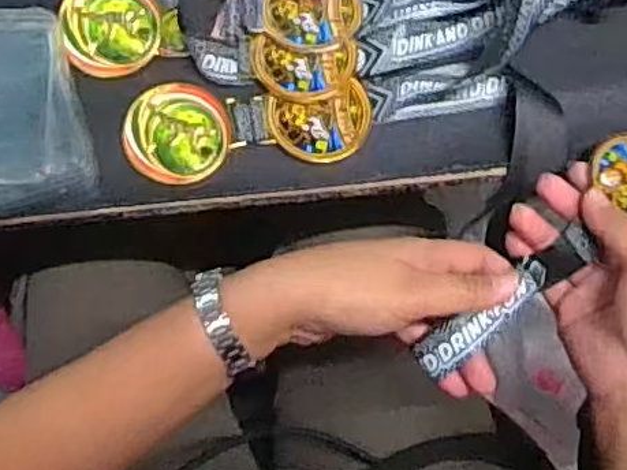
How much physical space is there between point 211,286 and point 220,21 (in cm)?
18.1

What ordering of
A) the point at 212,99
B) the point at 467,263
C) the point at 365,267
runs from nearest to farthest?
the point at 365,267 → the point at 467,263 → the point at 212,99

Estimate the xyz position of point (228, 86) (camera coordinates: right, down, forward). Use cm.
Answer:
(-5.1, -9.0, 47.9)

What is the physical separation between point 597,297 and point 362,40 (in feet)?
0.675

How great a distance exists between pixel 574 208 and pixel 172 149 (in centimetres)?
23.3

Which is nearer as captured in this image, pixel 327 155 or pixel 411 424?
pixel 327 155

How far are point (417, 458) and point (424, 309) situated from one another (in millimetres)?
192

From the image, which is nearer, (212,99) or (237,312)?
(237,312)

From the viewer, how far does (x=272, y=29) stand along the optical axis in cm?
48.7

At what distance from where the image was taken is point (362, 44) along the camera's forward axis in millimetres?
486

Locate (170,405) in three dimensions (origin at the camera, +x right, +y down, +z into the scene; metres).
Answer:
(-0.074, 0.088, 0.403)

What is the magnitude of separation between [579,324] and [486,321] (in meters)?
0.050

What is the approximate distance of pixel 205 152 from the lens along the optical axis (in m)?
0.471

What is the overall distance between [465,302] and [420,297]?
24 mm

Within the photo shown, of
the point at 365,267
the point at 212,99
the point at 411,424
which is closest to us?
the point at 365,267

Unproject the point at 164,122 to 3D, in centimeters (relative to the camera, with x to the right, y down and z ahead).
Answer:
(-9.0, -6.8, 47.4)

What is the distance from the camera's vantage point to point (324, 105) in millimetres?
479

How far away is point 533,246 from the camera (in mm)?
438

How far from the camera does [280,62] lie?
19.03 inches

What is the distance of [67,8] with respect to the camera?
482 millimetres

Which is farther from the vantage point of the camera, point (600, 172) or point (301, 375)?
point (301, 375)

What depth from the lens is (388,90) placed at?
0.481 m

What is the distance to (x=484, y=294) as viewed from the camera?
0.395m
